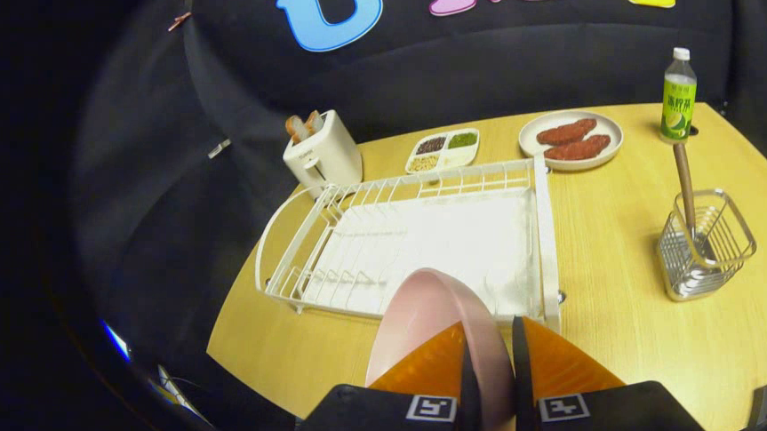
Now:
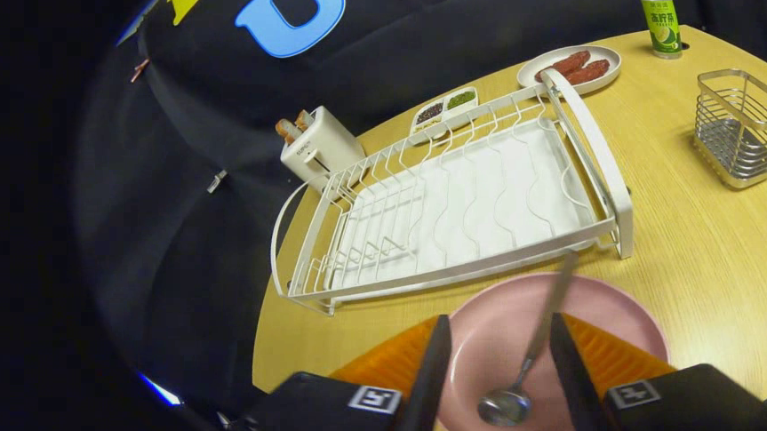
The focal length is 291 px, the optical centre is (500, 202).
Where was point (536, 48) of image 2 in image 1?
[551, 100]
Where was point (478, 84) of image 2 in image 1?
[483, 128]
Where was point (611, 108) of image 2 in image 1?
[594, 193]
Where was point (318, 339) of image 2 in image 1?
[282, 331]
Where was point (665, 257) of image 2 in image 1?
[585, 346]
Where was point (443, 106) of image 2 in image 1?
[445, 142]
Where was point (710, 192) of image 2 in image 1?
[650, 298]
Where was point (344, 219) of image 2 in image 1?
[329, 232]
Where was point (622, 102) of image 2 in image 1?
[607, 188]
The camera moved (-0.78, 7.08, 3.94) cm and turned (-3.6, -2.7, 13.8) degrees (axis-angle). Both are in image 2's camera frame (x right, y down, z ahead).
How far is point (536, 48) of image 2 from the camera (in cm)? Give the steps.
In image 1: (551, 100)
Lens distortion: too large to triangulate
Estimated depth ≈ 63.3 cm
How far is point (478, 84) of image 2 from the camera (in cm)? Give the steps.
In image 1: (483, 128)
Lens distortion: too large to triangulate
Estimated depth ≈ 61.5 cm
